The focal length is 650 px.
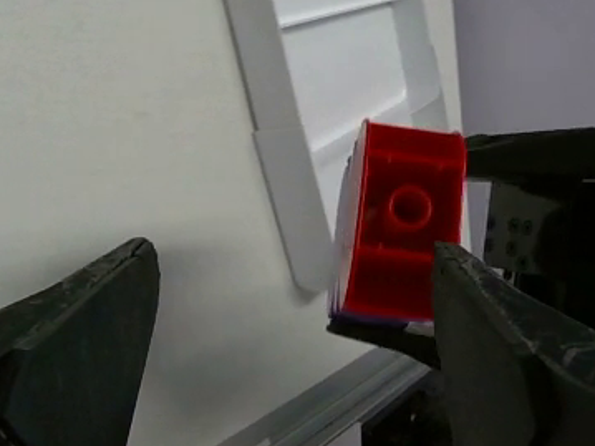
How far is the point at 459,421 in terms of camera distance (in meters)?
0.12

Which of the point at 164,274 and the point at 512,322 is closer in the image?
the point at 512,322

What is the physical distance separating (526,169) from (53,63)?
9.09 inches

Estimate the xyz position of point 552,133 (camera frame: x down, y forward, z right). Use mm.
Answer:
(-33, 237, 95)

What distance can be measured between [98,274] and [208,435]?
0.33 m

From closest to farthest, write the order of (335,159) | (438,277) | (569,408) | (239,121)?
(569,408), (438,277), (239,121), (335,159)

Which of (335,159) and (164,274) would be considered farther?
(335,159)

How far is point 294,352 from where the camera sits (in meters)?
0.50

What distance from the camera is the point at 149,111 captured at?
377 mm

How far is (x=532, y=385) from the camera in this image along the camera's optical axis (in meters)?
0.08

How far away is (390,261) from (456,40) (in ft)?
2.44

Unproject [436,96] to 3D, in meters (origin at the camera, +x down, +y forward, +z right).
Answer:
(-0.128, 0.651, 0.142)

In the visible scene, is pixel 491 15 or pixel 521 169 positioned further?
pixel 491 15

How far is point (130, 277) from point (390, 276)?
90 millimetres

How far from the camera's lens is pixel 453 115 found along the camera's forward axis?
0.80m

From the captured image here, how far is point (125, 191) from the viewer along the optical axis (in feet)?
1.19

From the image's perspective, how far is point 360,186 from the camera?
20.1cm

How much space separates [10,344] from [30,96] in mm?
254

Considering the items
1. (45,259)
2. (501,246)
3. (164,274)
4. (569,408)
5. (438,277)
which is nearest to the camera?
(569,408)

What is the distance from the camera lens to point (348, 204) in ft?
0.74

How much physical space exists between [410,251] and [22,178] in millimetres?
201

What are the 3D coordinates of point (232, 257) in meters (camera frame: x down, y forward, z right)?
(0.023, 0.439, -0.043)

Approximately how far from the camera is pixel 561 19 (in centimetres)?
79.4
